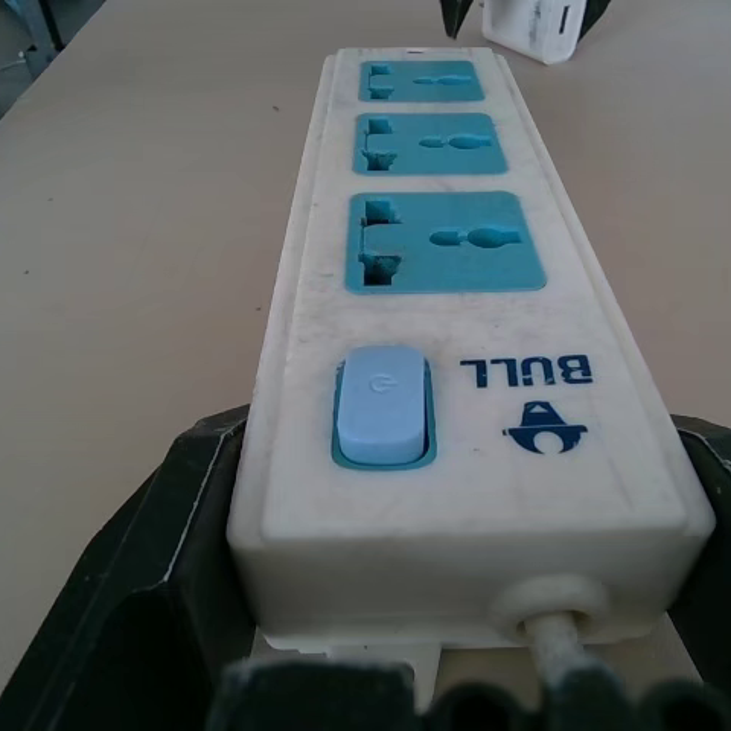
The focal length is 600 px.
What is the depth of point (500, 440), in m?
0.072
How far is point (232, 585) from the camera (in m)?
0.068
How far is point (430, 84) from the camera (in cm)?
16.3
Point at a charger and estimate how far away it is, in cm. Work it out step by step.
Position in the image: (536, 29)
Opposite edges: (483, 32), (580, 32)
Apparent size = 580 - 483 = 97 px
Real size: about 4.6 cm
Distance = focal length * real size / apparent size = 600 * 4.6 / 97 = 28.5 cm
